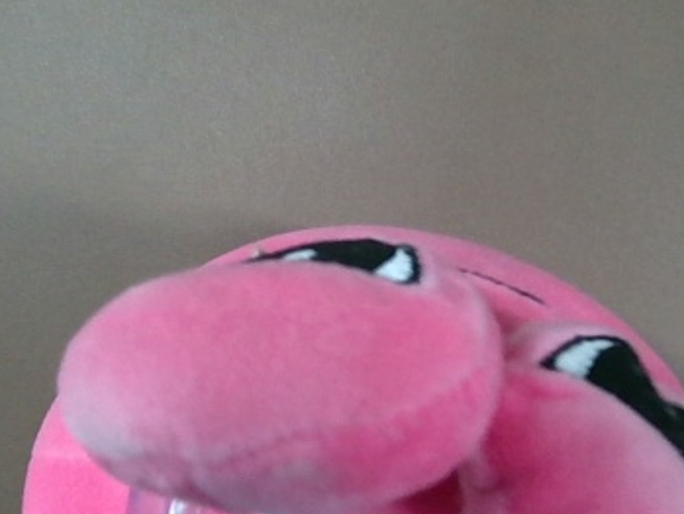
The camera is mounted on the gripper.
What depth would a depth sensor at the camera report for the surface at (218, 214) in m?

0.25 meters.

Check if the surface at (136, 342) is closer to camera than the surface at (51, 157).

Yes.

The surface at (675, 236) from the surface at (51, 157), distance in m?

0.21 meters.

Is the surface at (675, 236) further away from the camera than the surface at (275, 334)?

Yes.

